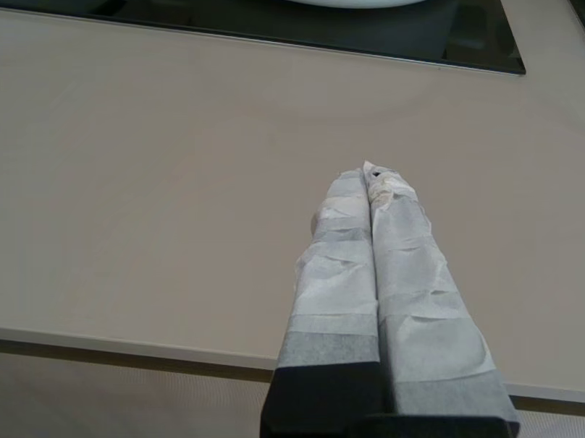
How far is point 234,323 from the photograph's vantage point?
233 mm

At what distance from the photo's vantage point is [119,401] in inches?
9.08

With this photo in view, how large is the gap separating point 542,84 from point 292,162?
0.740 feet

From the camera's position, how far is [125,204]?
0.277 metres

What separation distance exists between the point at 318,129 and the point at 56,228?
17.0 centimetres

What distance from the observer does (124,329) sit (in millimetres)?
230

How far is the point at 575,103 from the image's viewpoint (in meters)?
0.348

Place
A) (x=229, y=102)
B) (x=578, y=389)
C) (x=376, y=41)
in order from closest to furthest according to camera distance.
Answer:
(x=578, y=389) → (x=229, y=102) → (x=376, y=41)

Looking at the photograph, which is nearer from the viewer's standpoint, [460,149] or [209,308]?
[209,308]

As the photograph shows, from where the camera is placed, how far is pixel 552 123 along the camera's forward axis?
1.091 ft

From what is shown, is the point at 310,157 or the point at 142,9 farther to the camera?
the point at 142,9

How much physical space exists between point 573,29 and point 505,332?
13.48 inches

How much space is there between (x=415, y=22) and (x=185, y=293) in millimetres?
318

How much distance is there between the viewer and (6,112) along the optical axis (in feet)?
1.054

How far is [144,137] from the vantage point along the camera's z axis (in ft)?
1.018

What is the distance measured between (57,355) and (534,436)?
0.757 ft

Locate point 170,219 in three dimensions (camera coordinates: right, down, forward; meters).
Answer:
(-0.069, 0.000, 0.271)

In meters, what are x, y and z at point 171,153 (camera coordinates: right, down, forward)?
(-0.076, -0.042, 0.303)

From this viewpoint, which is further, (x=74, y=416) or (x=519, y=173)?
(x=519, y=173)

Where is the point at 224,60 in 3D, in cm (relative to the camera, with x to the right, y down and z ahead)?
(-5.2, -12.4, 36.4)

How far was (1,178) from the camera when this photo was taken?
28.7cm

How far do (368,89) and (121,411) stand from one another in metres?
0.264

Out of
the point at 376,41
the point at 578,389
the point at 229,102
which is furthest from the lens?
the point at 376,41
